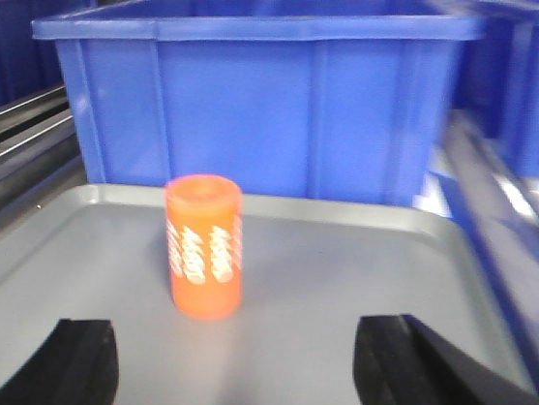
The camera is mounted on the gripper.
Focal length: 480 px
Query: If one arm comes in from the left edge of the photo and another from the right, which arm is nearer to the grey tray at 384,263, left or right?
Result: right
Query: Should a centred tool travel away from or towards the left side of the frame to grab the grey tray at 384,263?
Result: away from
